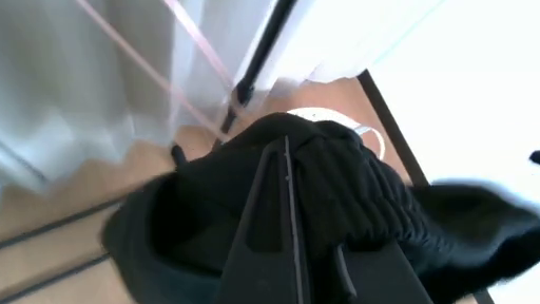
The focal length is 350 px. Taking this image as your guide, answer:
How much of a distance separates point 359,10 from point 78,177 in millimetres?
1100

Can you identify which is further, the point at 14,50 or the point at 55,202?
the point at 55,202

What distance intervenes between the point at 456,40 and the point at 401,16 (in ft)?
0.727

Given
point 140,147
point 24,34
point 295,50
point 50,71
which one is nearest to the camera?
point 24,34

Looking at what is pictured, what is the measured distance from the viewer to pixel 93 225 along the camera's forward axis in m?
1.172

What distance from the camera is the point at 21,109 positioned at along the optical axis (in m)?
0.766

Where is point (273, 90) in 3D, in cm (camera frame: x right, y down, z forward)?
(1.6, -26.0, 146.8)

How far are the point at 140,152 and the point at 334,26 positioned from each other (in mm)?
830

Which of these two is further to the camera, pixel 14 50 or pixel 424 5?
pixel 424 5

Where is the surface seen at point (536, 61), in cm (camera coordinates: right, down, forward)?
(82.9, -28.1, 105.7)

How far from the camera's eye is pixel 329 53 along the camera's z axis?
1.344m

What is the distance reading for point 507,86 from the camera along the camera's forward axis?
115.4cm

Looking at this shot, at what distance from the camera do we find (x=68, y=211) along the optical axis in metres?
1.166

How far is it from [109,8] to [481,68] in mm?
1192

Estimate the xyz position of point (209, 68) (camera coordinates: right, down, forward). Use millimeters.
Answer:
(-181, -250, 1039)

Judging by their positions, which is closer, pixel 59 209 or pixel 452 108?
pixel 59 209

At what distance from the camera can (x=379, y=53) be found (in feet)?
5.091

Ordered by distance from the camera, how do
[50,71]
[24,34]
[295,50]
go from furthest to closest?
[295,50] → [50,71] → [24,34]

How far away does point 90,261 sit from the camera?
1130mm

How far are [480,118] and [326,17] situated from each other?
724 mm

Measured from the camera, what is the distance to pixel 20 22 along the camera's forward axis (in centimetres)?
56.3

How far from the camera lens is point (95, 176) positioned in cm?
123.3

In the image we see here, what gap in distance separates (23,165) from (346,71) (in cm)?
130.6
